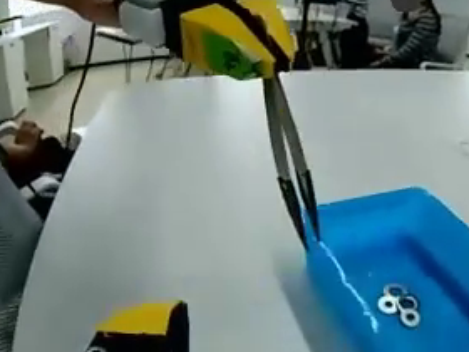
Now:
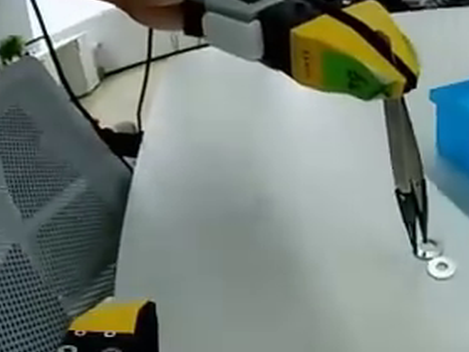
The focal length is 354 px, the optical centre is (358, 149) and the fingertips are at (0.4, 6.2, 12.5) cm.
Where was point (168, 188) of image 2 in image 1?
[77, 226]
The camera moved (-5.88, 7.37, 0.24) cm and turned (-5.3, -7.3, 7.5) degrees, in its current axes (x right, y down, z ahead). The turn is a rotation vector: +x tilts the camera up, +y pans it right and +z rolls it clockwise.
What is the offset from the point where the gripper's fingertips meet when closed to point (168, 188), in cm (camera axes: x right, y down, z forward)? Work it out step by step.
Same point in image 1: (77, 226)
Lens distortion: too large to triangulate
Depth by eye: about 26.8 cm
Right of the camera: about -16.1 cm
Down from the camera: about 3.3 cm
Offset = (right, down, depth) - fingertips = (-16.1, 3.3, 26.8) - (0.4, 6.2, 12.5) = (-16.5, -2.9, 14.3) cm
Is that point where the fingertips would close? no
